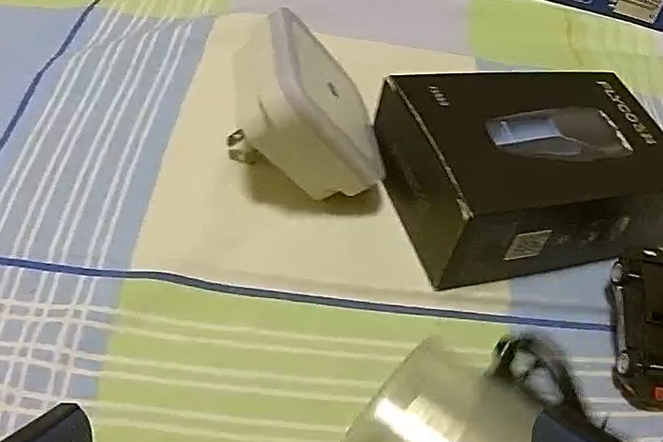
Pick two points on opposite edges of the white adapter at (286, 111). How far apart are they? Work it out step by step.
True size ≈ 7.0 cm
Edge pixels: (239, 52), (353, 195)
Size in pixels = √((353 − 239)² + (195 − 52)²) = 183 px
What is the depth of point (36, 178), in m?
0.258
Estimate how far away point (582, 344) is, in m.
0.248
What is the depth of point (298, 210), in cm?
26.9
